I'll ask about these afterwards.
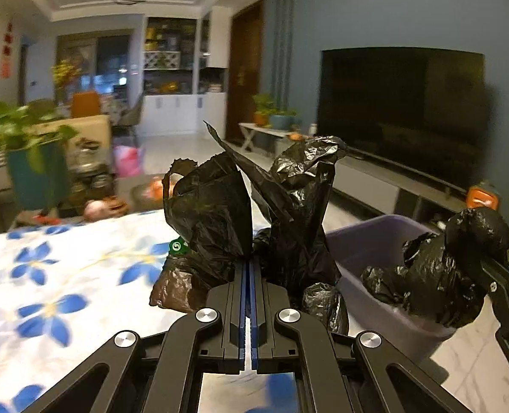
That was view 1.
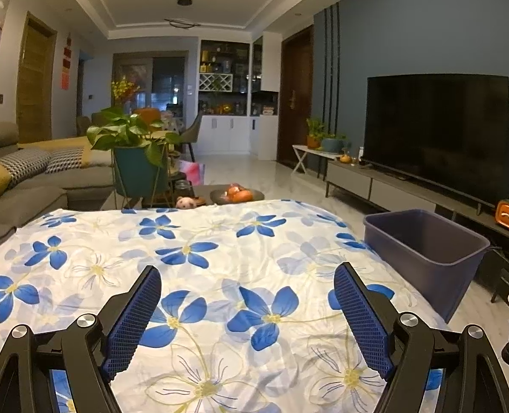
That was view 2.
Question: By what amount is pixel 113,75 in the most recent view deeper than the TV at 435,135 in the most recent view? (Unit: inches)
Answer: Roughly 98.4 inches.

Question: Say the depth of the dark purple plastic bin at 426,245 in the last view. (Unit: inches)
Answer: Roughly 20.5 inches.

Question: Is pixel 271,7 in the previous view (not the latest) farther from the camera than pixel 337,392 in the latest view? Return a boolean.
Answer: True

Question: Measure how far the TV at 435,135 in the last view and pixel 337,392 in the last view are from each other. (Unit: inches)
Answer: Roughly 74.2 inches.

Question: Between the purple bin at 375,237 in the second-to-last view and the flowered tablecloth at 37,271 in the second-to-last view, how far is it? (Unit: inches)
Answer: Roughly 20.6 inches.

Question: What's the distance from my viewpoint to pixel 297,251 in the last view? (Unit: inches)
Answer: Roughly 15.3 inches.

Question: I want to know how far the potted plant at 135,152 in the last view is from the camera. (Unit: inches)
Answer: Roughly 24.8 inches.

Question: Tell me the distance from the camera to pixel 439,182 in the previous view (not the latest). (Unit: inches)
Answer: Roughly 51.2 inches.

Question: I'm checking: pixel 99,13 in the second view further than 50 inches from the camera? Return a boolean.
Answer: True

